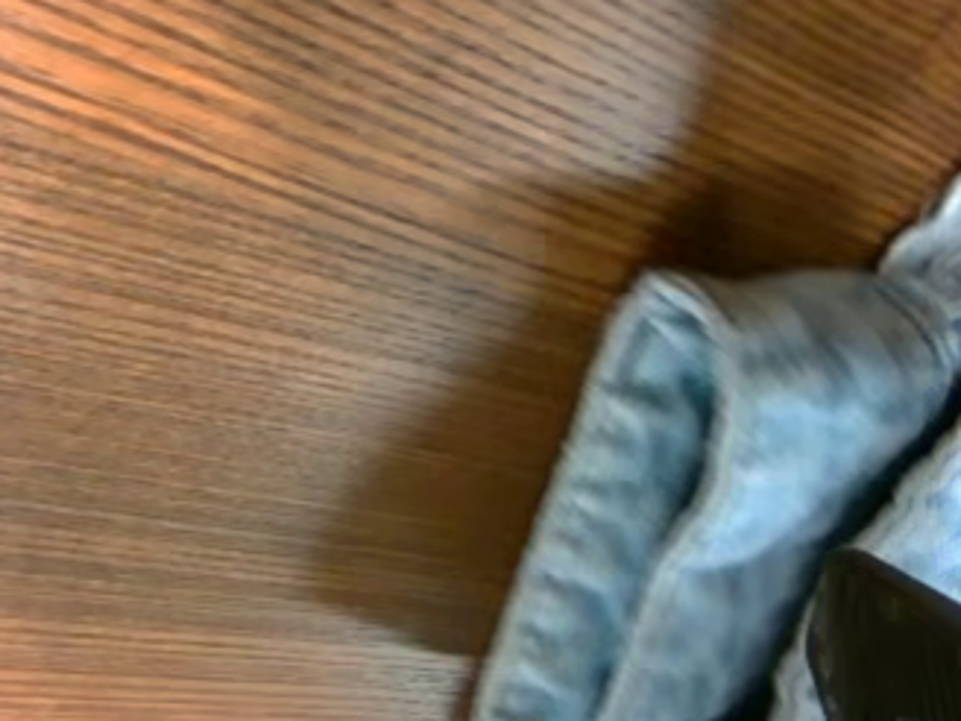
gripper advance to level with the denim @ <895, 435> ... 2 inches.
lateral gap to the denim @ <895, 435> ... 3 inches to the right.
